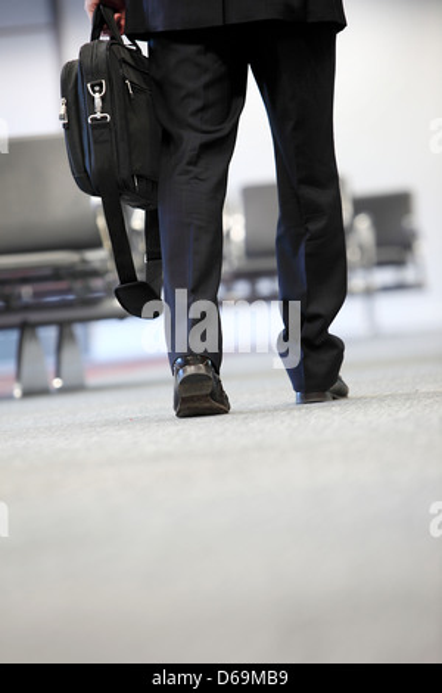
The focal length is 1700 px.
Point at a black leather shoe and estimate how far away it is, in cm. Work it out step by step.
Position in the image: (198, 388)
Opposite edges: (184, 357), (209, 415)
Apparent span = sqrt((209 - 184)^2 + (415 - 357)^2) = 63 px
True span ≈ 12.9 cm
Distance = focal length * true span / apparent span = 1700 * 12.9 / 63 = 348.1 cm
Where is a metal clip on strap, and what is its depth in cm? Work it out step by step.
Position in the image: (97, 101)
Opposite edges: (96, 81), (99, 121)
Apparent span = sqrt((99 - 96)^2 + (121 - 81)^2) = 40 px
True span ≈ 8.3 cm
Distance = focal length * true span / apparent span = 1700 * 8.3 / 40 = 352.8 cm
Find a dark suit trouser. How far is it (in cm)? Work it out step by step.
Position in the image: (298, 158)
Opposite edges: (227, 28), (295, 388)
Apparent span = sqrt((295 - 227)^2 + (388 - 28)^2) = 366 px
True span ≈ 78.9 cm
Distance = focal length * true span / apparent span = 1700 * 78.9 / 366 = 366.5 cm
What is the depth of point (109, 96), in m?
3.558
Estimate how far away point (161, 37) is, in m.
3.599
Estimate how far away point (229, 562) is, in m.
2.389
